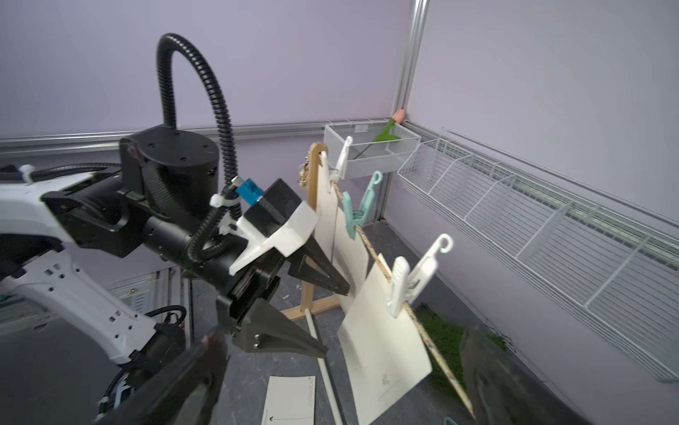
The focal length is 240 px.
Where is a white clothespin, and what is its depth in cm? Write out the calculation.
Location: (408, 282)
Edges: (397, 257), (428, 281)
Span in pixels = sqrt((428 - 397)^2 + (281 - 257)^2) = 39 px
Real span: about 3.1 cm
Distance = focal length * real span / span in pixels = 240 * 3.1 / 39 = 19.1 cm
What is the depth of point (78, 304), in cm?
34.8
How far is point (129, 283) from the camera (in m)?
0.662
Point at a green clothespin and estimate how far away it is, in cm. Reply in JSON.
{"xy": [354, 216], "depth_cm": 26.7}
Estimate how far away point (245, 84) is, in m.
0.581
